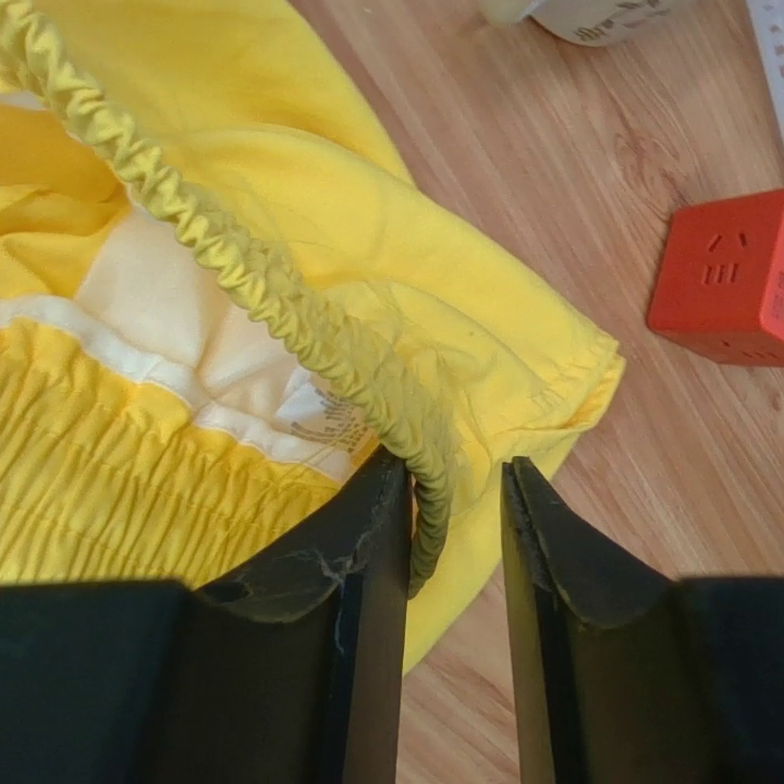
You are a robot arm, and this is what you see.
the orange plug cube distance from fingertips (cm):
17.8
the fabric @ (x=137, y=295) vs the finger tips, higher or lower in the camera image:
higher
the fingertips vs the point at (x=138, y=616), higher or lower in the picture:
higher
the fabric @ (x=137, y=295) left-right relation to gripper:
left
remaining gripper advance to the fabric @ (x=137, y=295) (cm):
4.7
